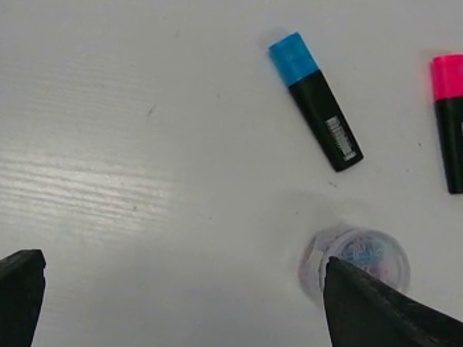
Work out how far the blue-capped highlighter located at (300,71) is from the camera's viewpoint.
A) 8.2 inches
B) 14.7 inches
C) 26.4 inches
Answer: B)
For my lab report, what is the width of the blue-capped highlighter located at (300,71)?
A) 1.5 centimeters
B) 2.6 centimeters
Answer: B)
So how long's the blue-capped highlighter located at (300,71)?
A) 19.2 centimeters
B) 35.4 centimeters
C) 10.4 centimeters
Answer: C)
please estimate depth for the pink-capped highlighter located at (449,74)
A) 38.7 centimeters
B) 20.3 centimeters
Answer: A)
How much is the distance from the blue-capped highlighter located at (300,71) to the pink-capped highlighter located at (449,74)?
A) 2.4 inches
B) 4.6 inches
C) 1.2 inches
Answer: B)
